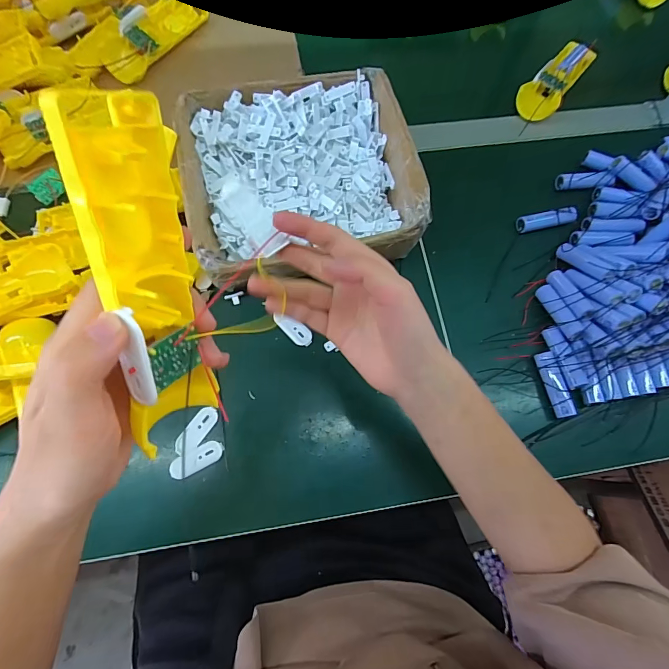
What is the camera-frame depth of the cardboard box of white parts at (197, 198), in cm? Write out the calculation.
Edge pixels: (182, 196), (422, 162)
Physical span parallel to the image plane ≈ 25.9 cm
Span in pixels = √((422 − 182)² + (196 − 162)²) = 242 px
Focal length ≈ 390 px
Depth = focal length × physical span ÷ span in pixels = 390 × 25.9 ÷ 242 = 41.7 cm
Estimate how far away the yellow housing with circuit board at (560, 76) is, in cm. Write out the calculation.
Edge pixels: (518, 115), (592, 49)
Physical span parallel to the image plane ≈ 13.0 cm
Span in pixels = √((592 − 518)² + (115 − 49)²) = 99 px
Depth = focal length × physical span ÷ span in pixels = 390 × 13.0 ÷ 99 = 51.2 cm
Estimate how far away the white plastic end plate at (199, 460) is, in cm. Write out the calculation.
Edge pixels: (169, 474), (223, 446)
Physical span parallel to the image plane ≈ 5.6 cm
Span in pixels = √((223 − 169)² + (474 − 446)²) = 61 px
Depth = focal length × physical span ÷ span in pixels = 390 × 5.6 ÷ 61 = 35.8 cm
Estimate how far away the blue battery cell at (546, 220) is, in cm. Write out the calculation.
Edge pixels: (515, 226), (577, 214)
Physical span parallel to the image plane ≈ 7.4 cm
Span in pixels = √((577 − 515)² + (226 − 214)²) = 63 px
Depth = focal length × physical span ÷ span in pixels = 390 × 7.4 ÷ 63 = 45.8 cm
